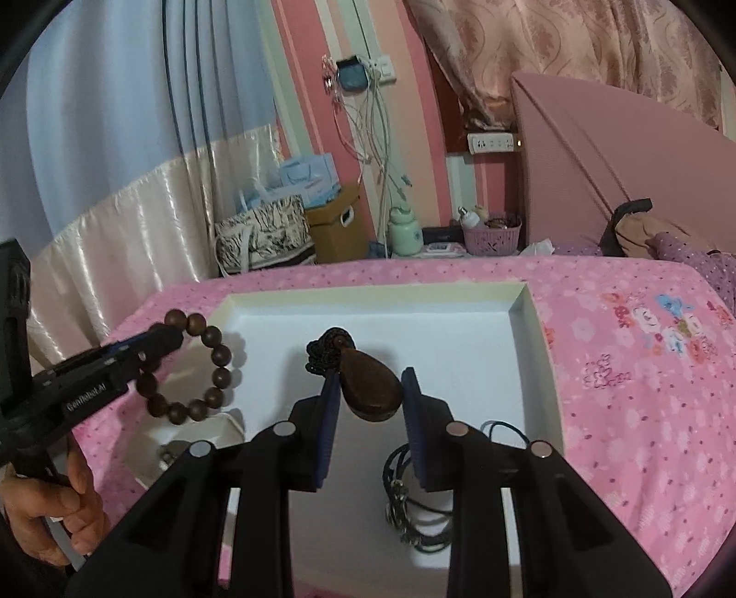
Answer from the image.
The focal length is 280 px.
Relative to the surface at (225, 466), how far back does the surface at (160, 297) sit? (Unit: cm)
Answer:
39.3 cm
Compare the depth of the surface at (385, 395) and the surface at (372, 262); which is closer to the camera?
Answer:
The surface at (385, 395)
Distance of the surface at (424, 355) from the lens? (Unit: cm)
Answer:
23.2 cm
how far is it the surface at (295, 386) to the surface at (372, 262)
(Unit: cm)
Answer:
18.6 cm
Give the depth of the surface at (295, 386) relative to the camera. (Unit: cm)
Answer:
23.4 cm
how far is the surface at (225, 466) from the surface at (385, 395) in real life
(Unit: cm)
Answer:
6.6 cm
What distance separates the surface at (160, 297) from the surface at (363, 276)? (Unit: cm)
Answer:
42.6 cm
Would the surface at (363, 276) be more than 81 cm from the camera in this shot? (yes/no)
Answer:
No
